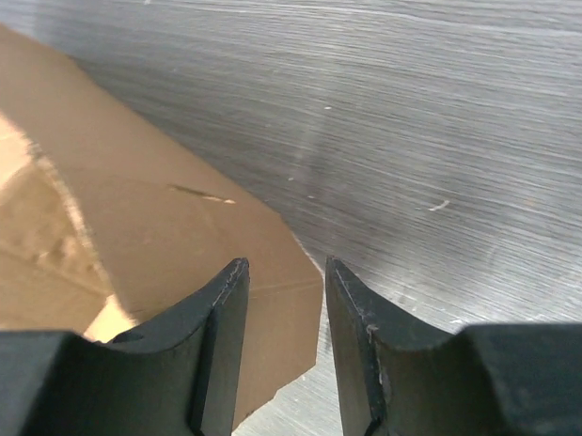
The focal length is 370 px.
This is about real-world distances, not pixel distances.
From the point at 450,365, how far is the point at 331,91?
24.4 centimetres

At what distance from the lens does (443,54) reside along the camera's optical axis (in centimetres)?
22.6

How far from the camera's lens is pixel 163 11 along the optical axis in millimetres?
332

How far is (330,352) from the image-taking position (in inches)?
10.64

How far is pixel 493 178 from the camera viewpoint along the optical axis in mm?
216

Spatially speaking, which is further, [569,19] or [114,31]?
[114,31]

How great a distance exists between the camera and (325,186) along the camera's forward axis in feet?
0.872

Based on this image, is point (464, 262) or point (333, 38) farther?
point (333, 38)

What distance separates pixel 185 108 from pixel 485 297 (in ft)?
0.902

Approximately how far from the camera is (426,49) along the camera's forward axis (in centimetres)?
23.0

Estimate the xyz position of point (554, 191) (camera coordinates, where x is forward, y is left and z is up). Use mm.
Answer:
(203, -146, 15)

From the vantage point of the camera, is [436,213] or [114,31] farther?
[114,31]

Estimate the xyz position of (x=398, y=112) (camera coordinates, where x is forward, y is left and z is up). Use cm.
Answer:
(24.0, -7.0, 6.9)

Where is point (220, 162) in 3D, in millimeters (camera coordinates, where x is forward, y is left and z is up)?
(309, 59, 47)

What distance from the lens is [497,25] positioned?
0.211 metres

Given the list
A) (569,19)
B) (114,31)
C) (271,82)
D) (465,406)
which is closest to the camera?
(465,406)

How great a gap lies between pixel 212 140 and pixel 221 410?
0.822ft

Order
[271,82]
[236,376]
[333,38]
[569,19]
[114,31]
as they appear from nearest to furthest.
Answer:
[236,376]
[569,19]
[333,38]
[271,82]
[114,31]

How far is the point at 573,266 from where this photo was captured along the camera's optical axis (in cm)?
20.0

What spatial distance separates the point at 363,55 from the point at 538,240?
158 millimetres

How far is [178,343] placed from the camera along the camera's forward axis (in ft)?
0.214
